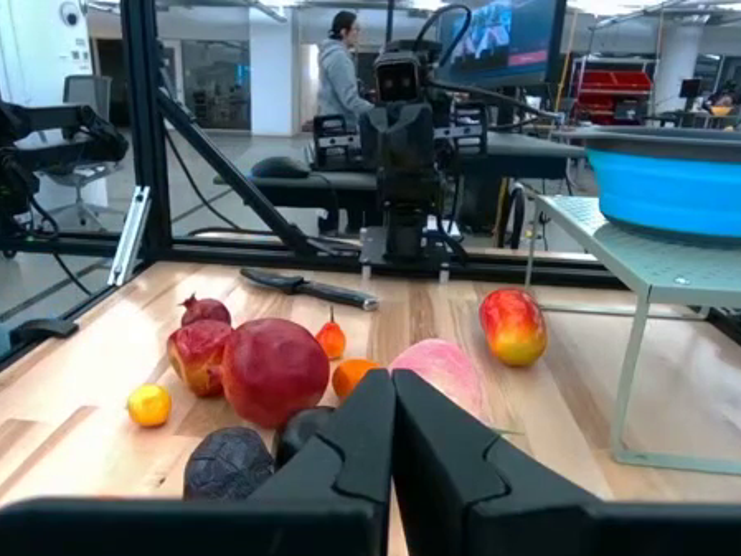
How much approach distance remains between the fingertips and the perforated metal stand at (736, 271)? Roughly is fine.
Answer: ~10 inches.
Robot, is the blue bowl at (713, 179) under 20 inches from your finger tips? (Y/N)
Answer: Y.
what's the side-to-side gap from the fingers to the perforated metal stand at (736, 271)
Roughly is fine.
Answer: Right: 10 inches.
